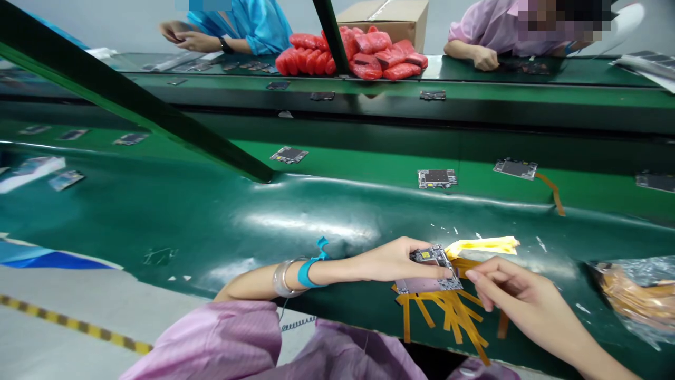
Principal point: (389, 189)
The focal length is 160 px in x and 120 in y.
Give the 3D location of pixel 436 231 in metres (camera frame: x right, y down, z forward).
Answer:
(0.096, 0.116, 0.339)

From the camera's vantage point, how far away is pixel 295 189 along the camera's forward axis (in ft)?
1.348

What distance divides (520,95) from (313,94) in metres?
0.792

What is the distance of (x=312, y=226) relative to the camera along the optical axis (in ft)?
1.192

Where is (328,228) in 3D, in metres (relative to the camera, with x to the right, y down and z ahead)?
(-0.135, 0.115, 0.359)

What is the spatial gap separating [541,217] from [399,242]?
318mm

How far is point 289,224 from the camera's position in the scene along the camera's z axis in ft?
1.221

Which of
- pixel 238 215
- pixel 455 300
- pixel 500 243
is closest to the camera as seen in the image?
pixel 455 300

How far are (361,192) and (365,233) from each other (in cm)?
12.4

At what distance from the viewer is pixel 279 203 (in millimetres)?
400

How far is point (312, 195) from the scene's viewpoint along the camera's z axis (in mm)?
401

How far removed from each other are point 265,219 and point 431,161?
1.475ft

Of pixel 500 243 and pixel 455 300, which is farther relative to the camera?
pixel 500 243

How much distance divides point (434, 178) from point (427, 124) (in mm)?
269

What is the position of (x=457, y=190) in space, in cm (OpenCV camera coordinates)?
(15.6, 0.6, 38.3)

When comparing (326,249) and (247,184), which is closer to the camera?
(326,249)

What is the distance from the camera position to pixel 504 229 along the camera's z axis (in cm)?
33.3

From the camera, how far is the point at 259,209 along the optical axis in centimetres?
39.8

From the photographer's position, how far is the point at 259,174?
0.393m

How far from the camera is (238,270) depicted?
0.337 meters

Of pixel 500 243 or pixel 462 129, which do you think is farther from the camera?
pixel 462 129

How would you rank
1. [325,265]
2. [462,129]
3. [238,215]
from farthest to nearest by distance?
1. [462,129]
2. [238,215]
3. [325,265]

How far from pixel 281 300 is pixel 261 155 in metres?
0.484
